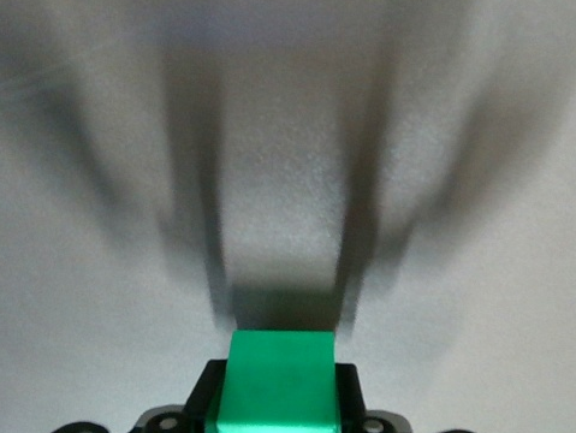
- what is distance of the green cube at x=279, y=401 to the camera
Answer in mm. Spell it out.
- one hundred twenty-four millimetres
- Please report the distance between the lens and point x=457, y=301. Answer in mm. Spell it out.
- one hundred forty-seven millimetres
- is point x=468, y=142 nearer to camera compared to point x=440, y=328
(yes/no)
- yes
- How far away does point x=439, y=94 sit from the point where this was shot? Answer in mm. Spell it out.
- one hundred seven millimetres
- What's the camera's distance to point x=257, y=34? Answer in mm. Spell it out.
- one hundred four millimetres
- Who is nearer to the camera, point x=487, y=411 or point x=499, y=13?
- point x=499, y=13
